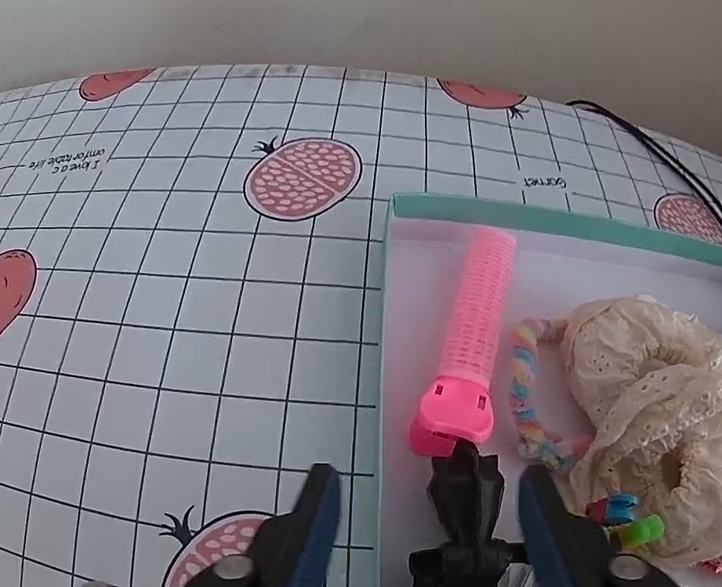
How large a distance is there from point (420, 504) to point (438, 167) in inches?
7.28

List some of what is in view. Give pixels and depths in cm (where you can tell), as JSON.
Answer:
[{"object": "shallow box", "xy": [391, 366], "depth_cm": 19.9}, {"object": "tabletop", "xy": [115, 302], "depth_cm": 21.3}, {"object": "rainbow braided band", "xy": [524, 375]}, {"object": "cream lace cloth", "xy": [664, 420]}, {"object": "pink hair roller", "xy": [476, 334], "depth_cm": 18.2}]

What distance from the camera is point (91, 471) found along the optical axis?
0.557 ft

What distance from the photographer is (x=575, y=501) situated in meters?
0.161

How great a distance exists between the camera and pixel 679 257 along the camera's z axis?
226 millimetres

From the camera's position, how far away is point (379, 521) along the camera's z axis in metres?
0.161

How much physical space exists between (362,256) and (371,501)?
4.50 inches

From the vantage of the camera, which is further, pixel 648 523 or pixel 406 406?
pixel 406 406

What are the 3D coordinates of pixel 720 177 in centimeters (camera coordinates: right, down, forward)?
(28.1, -10.4, 30.1)

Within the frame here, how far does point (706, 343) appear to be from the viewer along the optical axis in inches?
5.92

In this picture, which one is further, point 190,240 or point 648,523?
point 190,240

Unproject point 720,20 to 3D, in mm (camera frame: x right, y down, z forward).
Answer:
(289, -250, 278)

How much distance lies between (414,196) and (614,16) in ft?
0.906

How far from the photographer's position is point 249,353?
0.202 metres

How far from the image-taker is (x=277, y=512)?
16.6 cm

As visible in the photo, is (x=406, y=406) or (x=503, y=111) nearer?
(x=406, y=406)

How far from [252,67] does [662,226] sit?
0.987 feet

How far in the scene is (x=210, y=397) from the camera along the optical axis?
191 mm
